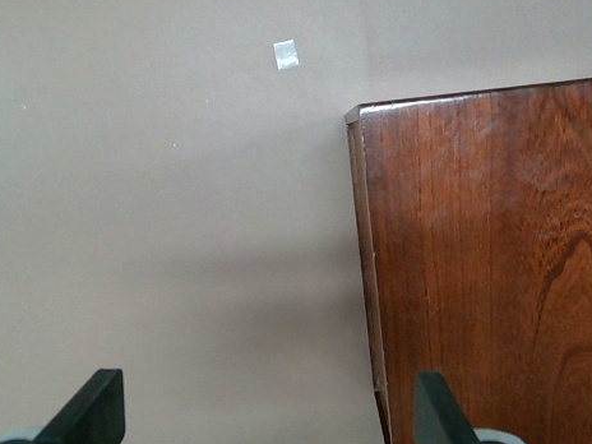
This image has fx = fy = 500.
- What's the distance from my viewpoint to the point at (73,403)? A rough figure will do.
- Around 132 mm
- Does the camera see the small pale scrap @ (286,56) from a shorter distance than the brown table @ (502,254)? (Y/N)
- N
- Please report the distance between the lens and the point at (217,332). A rough figure will do.
- Around 613 mm
- is the box @ (540,281) further away than 200 mm from cam
(Y/N)
- Y
